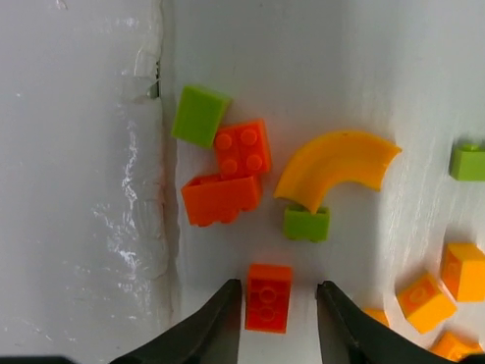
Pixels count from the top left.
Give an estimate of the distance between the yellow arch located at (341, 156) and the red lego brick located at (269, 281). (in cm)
5.0

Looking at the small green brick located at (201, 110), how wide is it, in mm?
13

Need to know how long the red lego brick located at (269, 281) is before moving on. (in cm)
2.4

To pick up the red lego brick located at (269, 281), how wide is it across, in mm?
15

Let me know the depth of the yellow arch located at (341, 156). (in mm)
126

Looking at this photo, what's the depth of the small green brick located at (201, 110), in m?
0.115

